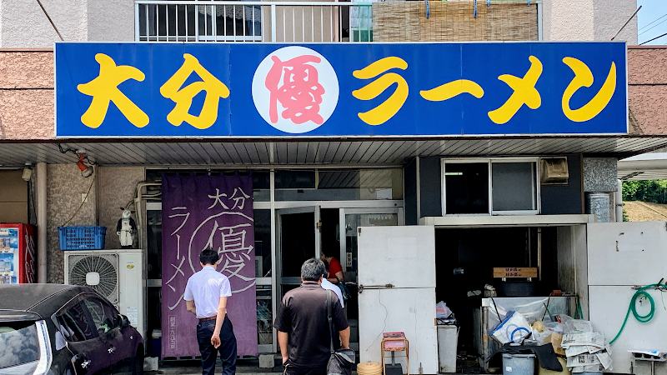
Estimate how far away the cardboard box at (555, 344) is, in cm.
813.3
